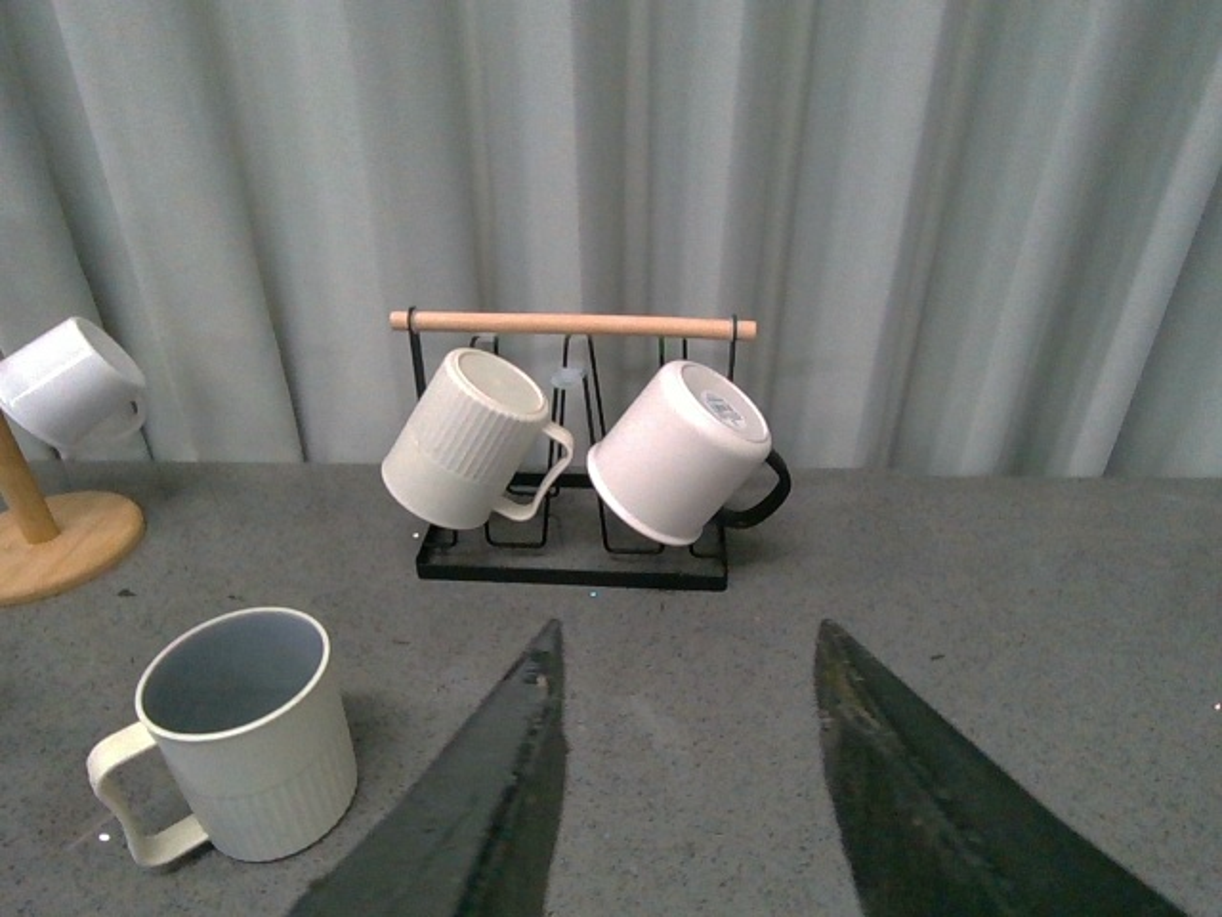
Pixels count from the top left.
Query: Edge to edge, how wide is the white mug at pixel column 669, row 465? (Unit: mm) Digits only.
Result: 109
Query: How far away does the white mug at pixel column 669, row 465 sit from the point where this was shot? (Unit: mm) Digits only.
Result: 459
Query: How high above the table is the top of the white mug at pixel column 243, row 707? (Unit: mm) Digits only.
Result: 99
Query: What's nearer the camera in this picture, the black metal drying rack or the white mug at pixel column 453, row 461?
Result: white mug
